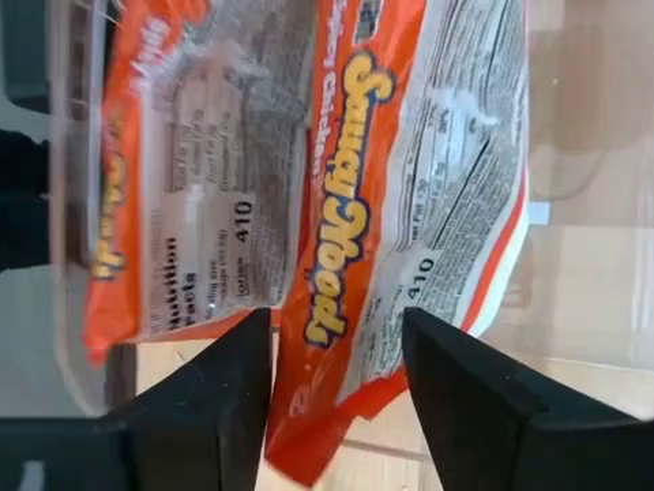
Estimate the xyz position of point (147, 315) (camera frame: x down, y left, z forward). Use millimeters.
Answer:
(18, 47, 113)

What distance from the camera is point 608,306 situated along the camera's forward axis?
7.40 inches

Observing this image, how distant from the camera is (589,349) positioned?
19.1cm

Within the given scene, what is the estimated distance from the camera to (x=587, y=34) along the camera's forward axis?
0.180 metres

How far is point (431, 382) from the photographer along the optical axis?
0.091 m

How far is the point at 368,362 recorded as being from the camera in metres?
0.101

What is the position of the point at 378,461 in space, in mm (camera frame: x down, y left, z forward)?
(103, -24, 212)

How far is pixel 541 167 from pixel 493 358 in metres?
0.134

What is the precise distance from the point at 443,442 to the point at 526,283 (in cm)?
12.5

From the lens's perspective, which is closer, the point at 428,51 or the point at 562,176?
the point at 428,51

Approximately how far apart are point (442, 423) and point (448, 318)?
0.034 meters

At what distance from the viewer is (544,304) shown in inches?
7.57

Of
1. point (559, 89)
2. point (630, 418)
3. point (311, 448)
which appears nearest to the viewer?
point (630, 418)

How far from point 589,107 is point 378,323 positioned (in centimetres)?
14.3

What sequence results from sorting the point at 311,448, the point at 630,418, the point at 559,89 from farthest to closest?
1. the point at 559,89
2. the point at 311,448
3. the point at 630,418

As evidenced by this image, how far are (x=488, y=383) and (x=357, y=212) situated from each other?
0.146ft

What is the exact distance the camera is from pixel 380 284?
10.2cm

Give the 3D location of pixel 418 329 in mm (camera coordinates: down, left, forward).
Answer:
(18, -20, 97)

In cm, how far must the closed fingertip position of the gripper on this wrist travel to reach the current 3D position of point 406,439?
12.6

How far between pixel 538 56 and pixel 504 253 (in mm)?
108

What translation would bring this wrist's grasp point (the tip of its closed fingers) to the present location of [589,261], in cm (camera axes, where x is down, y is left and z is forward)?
(-1.3, -10.4, 7.8)

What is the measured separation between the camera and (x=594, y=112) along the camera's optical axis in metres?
0.182

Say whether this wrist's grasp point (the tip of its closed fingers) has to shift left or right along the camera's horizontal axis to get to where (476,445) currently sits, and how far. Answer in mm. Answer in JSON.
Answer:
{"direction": "right", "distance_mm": 21}

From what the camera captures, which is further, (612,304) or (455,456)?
(612,304)

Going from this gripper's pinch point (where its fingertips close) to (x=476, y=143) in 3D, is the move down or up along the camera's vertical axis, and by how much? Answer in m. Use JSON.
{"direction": "up", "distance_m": 0.044}

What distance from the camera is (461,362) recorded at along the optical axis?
79 mm

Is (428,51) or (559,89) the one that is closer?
(428,51)
